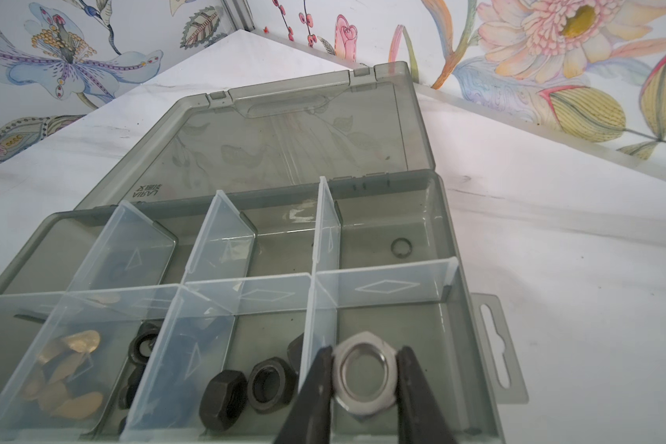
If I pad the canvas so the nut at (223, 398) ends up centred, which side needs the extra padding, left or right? left
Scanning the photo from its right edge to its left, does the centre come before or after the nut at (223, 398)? before
